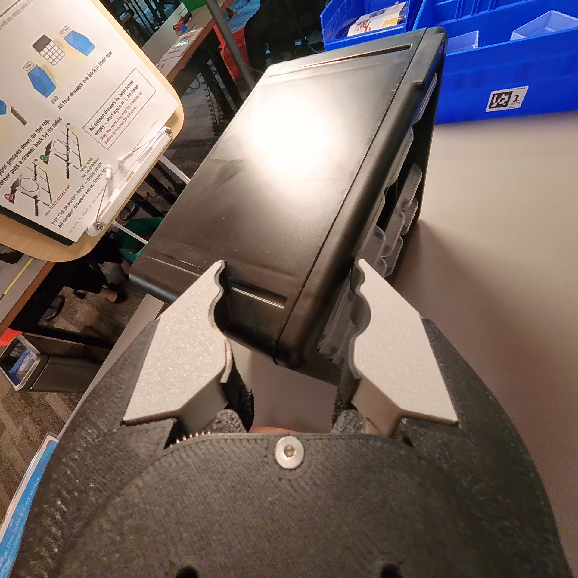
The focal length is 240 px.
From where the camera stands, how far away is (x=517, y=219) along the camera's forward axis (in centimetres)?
30.7

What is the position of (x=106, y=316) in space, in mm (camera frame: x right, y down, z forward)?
(-1442, 215, 1916)

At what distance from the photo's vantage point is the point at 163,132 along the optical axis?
0.397 meters

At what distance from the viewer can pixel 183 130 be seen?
278.4cm

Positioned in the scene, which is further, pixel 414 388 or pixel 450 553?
pixel 414 388

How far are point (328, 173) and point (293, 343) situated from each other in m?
0.110

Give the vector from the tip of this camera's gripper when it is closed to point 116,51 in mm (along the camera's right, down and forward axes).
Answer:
(-245, -320, 191)

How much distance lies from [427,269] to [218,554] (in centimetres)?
35.0

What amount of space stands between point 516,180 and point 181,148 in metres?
3.018

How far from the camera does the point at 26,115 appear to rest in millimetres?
295

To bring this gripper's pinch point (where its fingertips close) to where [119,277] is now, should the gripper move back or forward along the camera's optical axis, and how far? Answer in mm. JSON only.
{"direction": "forward", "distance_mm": 1878}

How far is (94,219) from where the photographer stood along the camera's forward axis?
35.6 centimetres

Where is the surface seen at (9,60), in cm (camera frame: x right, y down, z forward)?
(-32.1, -26.2, 27.9)

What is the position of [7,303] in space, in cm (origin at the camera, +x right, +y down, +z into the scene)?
(-130.2, 6.9, 112.3)

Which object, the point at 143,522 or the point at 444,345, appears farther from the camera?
the point at 444,345

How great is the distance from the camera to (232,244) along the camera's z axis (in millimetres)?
159

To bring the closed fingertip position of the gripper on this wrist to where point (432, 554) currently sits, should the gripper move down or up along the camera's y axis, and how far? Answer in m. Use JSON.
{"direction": "down", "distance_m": 0.058}

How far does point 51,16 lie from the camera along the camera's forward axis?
0.296 metres

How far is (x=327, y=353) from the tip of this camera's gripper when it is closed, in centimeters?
6.7

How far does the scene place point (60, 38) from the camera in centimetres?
30.4

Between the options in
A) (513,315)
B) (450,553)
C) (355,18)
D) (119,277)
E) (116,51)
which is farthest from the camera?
(119,277)

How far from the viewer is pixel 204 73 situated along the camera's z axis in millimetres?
1909

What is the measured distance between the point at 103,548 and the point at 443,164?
0.493m

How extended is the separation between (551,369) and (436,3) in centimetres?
60.1

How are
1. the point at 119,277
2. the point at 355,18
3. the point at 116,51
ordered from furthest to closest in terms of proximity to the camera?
the point at 119,277
the point at 355,18
the point at 116,51

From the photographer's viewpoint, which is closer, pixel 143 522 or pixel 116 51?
pixel 143 522

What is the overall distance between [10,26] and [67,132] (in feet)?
0.341
